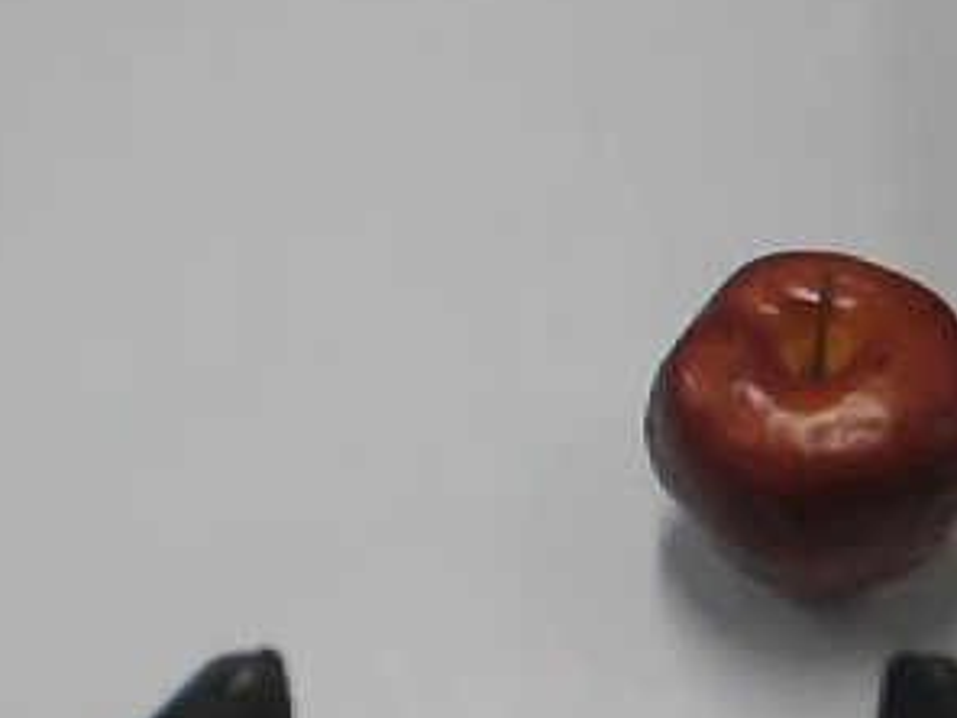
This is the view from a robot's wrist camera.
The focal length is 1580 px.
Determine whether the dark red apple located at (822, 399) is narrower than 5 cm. No.
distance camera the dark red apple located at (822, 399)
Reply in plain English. I'd say 33.5 cm.
